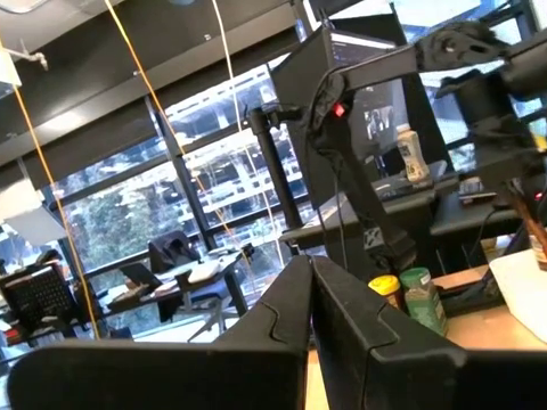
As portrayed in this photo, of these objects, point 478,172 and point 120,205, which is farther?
point 120,205

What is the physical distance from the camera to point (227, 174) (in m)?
3.467

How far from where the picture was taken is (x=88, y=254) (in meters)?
3.612

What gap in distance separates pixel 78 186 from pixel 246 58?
6.753 feet

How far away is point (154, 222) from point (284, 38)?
2.100 meters

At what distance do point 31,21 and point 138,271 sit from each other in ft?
8.050

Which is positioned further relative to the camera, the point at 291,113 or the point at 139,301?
the point at 139,301

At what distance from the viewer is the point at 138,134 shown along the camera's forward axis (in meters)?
3.482

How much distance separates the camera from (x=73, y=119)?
11.434ft

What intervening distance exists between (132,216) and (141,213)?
0.099 meters

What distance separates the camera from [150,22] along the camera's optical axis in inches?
129.43

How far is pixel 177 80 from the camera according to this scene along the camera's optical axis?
3360 mm

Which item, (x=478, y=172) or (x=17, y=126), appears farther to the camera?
(x=17, y=126)

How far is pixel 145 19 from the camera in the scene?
3.291 meters

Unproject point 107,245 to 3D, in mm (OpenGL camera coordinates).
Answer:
(-1645, -401, -3600)

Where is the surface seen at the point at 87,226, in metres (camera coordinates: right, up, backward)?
(-1.858, -0.210, -3.613)

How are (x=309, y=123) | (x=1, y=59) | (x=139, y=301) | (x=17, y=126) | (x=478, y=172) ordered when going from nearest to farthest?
1. (x=478, y=172)
2. (x=309, y=123)
3. (x=139, y=301)
4. (x=1, y=59)
5. (x=17, y=126)

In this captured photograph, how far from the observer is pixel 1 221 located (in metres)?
3.707

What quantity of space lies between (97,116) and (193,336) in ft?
7.400

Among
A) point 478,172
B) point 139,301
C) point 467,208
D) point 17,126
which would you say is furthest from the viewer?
point 17,126

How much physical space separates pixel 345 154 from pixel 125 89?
3282 mm

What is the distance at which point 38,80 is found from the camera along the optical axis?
11.418 feet

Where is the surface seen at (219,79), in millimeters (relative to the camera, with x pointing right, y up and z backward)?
(-495, 1147, -3355)
